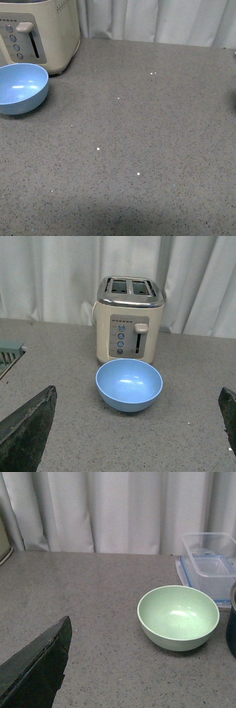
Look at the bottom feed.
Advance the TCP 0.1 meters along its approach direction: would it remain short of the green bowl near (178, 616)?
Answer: yes
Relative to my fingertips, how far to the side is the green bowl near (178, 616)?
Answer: Something like 5.6 centimeters right.
